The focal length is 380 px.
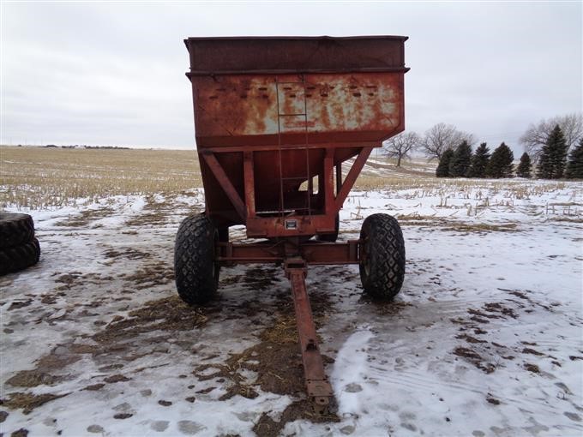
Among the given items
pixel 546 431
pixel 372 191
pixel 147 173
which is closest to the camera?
pixel 546 431

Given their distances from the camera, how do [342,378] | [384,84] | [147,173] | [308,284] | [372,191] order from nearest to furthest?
[342,378] → [384,84] → [308,284] → [372,191] → [147,173]

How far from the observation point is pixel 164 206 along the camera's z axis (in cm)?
1341

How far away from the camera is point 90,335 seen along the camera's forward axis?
139 inches

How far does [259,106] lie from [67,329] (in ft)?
9.41

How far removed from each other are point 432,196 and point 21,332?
1431 cm

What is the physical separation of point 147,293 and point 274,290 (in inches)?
61.2

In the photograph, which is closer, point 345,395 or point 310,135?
point 345,395

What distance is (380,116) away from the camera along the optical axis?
4.11m

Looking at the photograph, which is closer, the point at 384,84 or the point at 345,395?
the point at 345,395

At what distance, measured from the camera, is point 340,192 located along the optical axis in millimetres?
4422

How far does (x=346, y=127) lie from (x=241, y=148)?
1.16m

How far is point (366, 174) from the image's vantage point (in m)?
45.5

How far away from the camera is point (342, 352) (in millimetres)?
3160

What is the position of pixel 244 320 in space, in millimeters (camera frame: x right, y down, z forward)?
(-475, 1033, 3881)

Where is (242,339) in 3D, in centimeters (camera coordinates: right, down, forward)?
(-44, 109, 344)

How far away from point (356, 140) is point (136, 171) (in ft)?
107

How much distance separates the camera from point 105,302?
4.34 metres

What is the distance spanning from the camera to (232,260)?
14.1ft

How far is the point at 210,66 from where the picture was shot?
3.85 metres

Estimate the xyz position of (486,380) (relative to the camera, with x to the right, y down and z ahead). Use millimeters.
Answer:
(1412, 1176, 2764)

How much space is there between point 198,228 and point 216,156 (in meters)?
0.82

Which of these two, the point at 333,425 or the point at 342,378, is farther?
the point at 342,378
